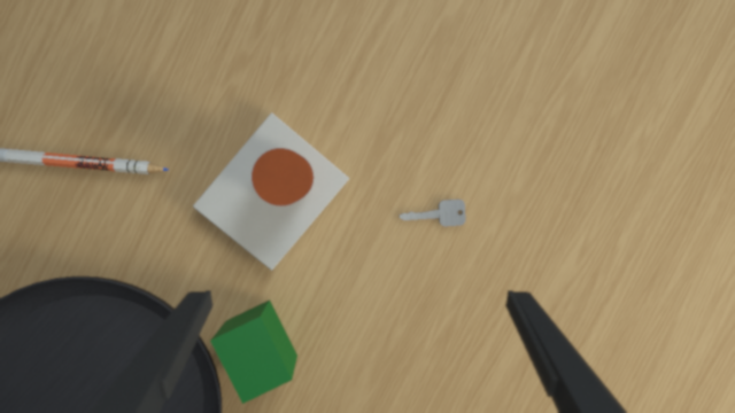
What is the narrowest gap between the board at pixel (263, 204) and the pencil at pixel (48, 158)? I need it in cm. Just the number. 3
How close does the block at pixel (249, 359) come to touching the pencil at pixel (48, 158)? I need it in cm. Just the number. 11
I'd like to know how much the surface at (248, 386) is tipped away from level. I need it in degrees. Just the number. 0
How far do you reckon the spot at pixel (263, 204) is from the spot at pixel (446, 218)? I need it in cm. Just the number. 13
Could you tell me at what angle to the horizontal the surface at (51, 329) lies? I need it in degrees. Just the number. 0
